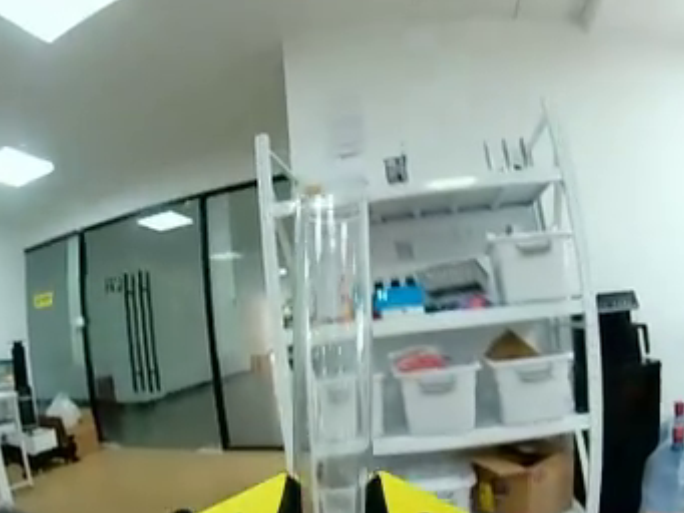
> Tell me the distance between the test tube @ 329,461 and the surface at 73,239.
(1) 497 centimetres (2) 253 centimetres
1
> What's the distance between the surface at 664,261 and the surface at 646,97?
(1) 49 centimetres (2) 171 centimetres (3) 26 centimetres (4) 92 centimetres
4
> need distance the surface at 640,361 to the surface at 299,113
(1) 308 centimetres (2) 134 centimetres (3) 203 centimetres (4) 88 centimetres
3
> For this image, is the surface at 299,113 less than 100 centimetres away from the camera?
(1) No (2) Yes
1
> The test tube @ 329,461 is how far from the camera?
(1) 2 centimetres (2) 17 centimetres (3) 4 centimetres (4) 8 centimetres
4
